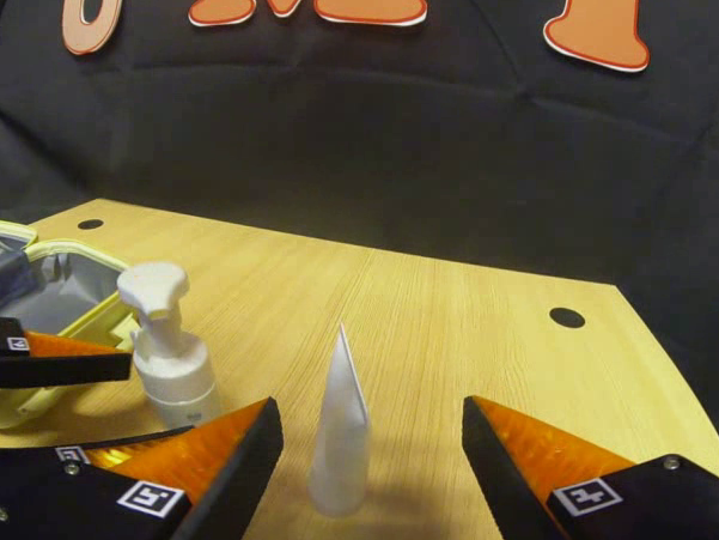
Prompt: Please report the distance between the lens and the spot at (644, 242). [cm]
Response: 48.3 centimetres

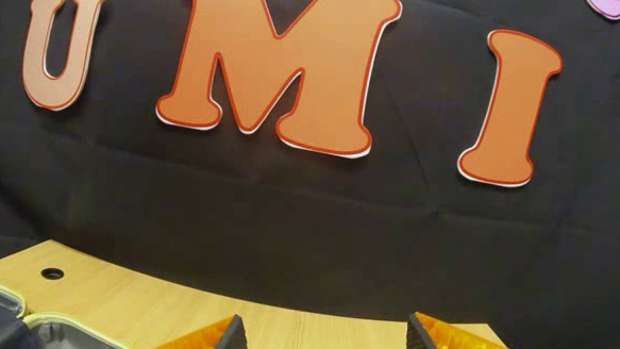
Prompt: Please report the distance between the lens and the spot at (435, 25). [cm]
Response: 47.3 centimetres

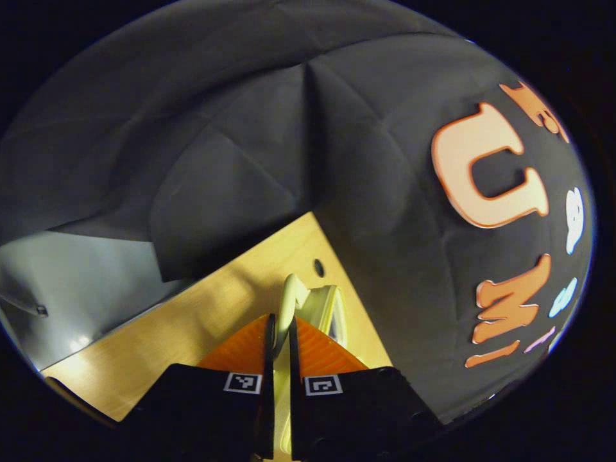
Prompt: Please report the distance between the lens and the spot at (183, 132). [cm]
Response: 47.0 centimetres

